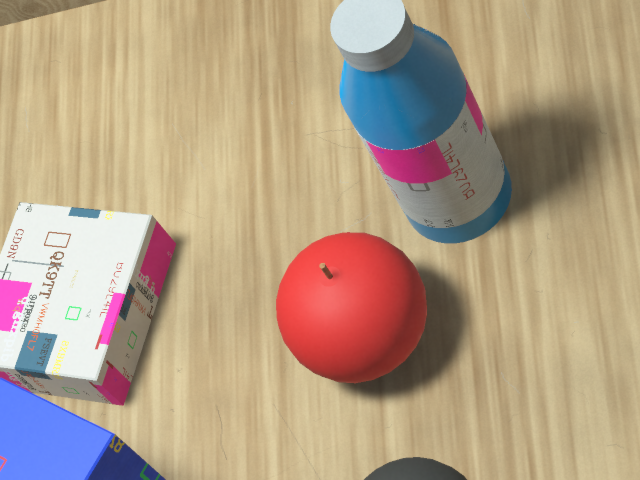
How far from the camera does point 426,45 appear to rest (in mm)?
691

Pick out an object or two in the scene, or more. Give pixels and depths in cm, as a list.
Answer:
- box (78,298): 79.3 cm

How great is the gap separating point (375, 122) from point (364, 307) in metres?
0.076

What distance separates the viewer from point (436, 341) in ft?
2.495

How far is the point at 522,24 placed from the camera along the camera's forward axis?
2.701 ft

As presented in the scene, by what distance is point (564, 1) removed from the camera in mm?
822

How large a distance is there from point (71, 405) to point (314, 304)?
0.484ft

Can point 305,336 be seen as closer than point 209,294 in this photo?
Yes

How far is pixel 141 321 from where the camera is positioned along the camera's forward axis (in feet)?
2.634

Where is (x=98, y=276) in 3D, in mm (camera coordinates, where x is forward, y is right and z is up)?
(795, -100, -16)

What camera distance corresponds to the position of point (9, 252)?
32.19 inches

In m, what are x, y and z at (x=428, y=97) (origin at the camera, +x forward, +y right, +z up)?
(0.693, 0.043, 0.056)

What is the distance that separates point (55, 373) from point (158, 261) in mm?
73

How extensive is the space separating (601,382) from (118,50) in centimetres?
31.6

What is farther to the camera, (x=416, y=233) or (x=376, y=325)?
(x=416, y=233)

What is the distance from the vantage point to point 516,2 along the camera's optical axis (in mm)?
830

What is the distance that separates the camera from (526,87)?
80.6 cm
